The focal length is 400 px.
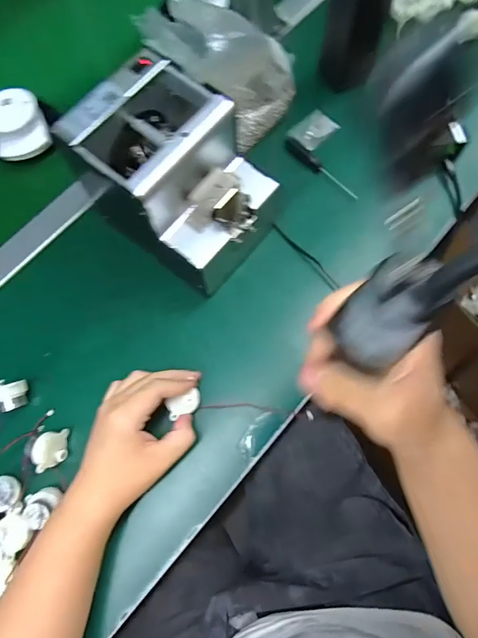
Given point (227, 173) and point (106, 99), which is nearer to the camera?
point (106, 99)

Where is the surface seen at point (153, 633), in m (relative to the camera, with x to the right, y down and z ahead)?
(-0.101, 0.371, 0.478)

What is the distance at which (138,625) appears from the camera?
486 mm

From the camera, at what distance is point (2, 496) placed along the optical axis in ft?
1.228

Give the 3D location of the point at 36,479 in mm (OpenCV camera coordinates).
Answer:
(-198, 157, 395)

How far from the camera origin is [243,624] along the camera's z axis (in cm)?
48.1

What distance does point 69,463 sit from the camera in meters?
0.411

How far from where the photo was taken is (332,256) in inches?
19.48

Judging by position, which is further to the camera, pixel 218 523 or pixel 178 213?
pixel 218 523

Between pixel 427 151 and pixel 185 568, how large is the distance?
0.600m

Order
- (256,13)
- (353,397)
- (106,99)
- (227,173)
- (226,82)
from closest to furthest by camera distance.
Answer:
(353,397) < (106,99) < (227,173) < (226,82) < (256,13)

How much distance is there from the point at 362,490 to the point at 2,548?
16.16 inches

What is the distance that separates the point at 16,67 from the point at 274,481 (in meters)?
0.869

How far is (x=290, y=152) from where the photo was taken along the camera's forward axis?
0.509 meters

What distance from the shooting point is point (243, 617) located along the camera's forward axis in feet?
1.596

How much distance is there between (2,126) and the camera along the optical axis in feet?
1.595

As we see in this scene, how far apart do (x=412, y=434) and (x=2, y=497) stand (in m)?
0.360

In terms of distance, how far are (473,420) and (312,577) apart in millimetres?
801

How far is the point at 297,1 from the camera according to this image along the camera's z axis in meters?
0.566

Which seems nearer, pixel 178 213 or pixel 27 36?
pixel 178 213

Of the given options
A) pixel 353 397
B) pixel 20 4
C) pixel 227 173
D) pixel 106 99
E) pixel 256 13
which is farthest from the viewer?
pixel 20 4

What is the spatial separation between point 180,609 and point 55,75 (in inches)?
37.45

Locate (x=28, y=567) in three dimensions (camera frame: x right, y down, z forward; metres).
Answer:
(-0.176, 0.208, 0.339)
